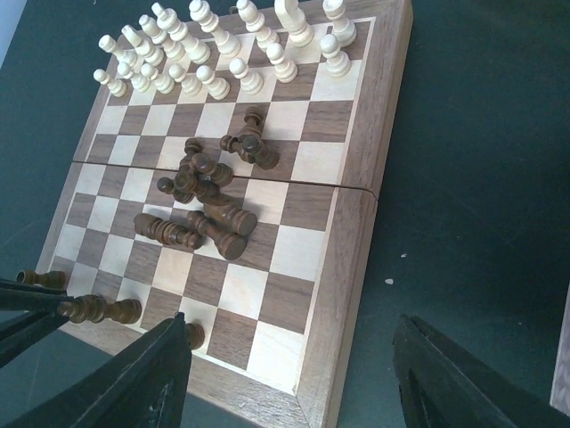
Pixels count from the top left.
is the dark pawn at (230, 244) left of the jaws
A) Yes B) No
A
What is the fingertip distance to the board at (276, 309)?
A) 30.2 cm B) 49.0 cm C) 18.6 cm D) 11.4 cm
D
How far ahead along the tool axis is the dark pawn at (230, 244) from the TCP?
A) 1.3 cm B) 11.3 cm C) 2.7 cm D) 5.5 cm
B
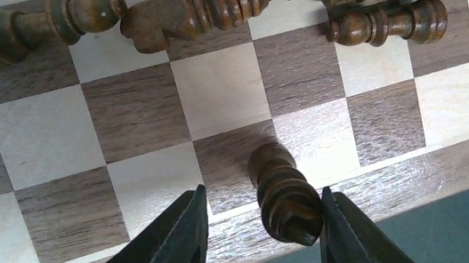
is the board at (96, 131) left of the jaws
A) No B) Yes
B
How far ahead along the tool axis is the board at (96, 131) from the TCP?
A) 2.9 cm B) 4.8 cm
A
